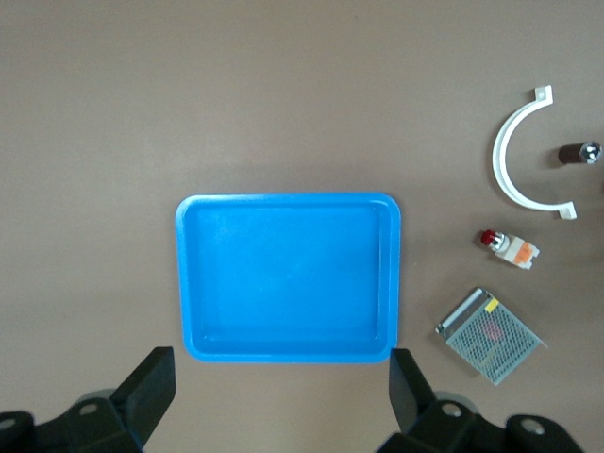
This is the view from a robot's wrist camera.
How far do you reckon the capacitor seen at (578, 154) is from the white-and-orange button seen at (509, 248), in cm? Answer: 15.9 cm
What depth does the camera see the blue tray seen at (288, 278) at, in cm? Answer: 58.2 cm
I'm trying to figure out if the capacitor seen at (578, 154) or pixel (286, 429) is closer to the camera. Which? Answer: the capacitor seen at (578, 154)
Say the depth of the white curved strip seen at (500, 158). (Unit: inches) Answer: 21.0 in
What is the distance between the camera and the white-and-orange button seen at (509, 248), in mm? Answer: 536 mm
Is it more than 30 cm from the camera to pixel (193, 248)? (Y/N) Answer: Y
